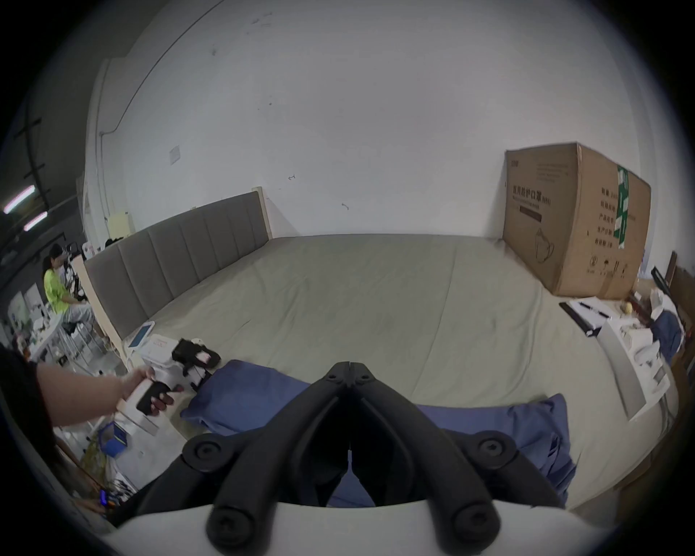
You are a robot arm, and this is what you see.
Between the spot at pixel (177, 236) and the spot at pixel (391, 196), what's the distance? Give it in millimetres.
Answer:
1105 millimetres
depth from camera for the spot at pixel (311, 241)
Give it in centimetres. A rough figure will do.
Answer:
115 centimetres
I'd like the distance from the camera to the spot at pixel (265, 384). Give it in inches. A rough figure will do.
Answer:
14 inches
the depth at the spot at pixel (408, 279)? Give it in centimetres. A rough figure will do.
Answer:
64 centimetres
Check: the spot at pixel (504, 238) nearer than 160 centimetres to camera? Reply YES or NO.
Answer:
YES
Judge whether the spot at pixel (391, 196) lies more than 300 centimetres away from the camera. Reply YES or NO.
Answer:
NO
